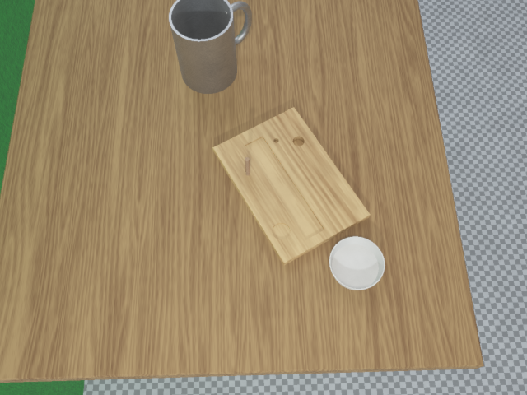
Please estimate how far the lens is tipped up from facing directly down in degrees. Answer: 24°
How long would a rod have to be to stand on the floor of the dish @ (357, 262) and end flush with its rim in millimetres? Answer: 15 millimeters
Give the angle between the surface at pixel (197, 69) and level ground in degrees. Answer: 90°
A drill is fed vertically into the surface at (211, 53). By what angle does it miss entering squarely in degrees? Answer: 90°
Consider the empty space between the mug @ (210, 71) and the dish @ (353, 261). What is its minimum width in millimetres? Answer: 270 millimeters
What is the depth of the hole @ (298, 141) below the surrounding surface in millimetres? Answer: 10 millimeters
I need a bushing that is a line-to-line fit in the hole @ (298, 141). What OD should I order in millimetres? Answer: 15 millimeters
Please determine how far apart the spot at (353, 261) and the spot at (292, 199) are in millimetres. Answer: 107 millimeters
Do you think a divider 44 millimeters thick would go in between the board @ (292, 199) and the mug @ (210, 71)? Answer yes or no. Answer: Yes
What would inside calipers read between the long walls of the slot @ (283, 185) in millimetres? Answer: 26 millimeters
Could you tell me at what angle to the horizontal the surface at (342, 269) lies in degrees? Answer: 0°
